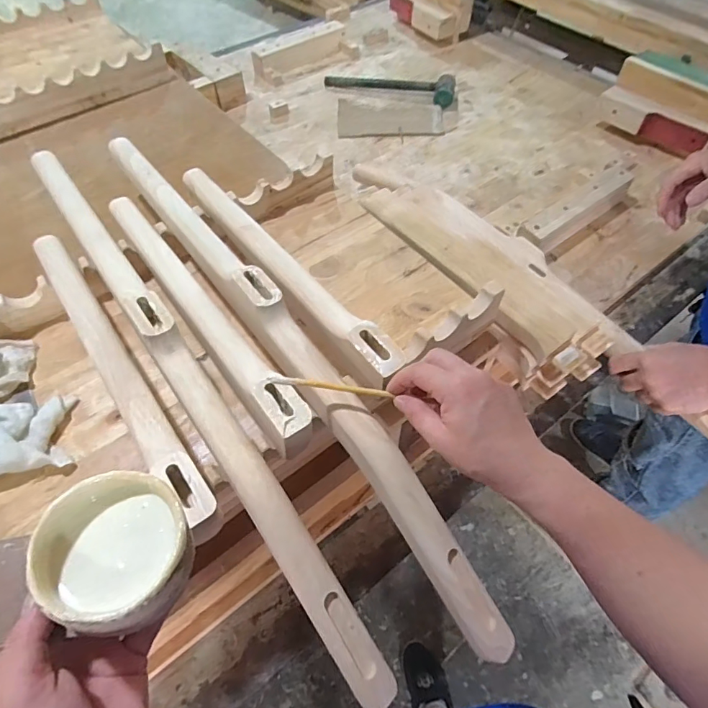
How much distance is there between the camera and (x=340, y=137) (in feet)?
3.560

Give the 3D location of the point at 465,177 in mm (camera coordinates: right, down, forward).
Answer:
(234, -369, 985)

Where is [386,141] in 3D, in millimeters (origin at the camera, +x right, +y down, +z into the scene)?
(72, -481, 1067)

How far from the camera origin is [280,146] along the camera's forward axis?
106.7cm

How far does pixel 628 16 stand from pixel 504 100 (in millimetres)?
293

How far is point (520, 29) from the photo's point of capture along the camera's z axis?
145.1 centimetres

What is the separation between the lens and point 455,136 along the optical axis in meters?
1.081

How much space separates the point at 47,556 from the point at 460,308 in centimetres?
41.9

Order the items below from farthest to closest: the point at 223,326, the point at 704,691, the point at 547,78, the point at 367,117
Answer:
1. the point at 547,78
2. the point at 367,117
3. the point at 223,326
4. the point at 704,691

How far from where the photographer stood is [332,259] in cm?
62.7

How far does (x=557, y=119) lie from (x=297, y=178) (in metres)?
0.763

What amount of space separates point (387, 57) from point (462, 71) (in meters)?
0.215

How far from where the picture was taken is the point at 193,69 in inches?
45.86

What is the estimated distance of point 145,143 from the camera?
31.57 inches

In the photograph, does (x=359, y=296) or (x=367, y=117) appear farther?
(x=367, y=117)

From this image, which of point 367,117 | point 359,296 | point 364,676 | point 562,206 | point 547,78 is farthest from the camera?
point 547,78

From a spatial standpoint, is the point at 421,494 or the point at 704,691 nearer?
the point at 704,691

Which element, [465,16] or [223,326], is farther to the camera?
[465,16]

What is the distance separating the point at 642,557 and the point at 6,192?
3.105 feet

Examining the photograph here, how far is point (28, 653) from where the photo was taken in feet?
0.799

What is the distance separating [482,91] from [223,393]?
1.072 meters

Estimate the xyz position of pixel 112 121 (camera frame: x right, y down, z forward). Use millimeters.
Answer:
(-440, -424, 859)

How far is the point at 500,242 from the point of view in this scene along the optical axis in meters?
0.753
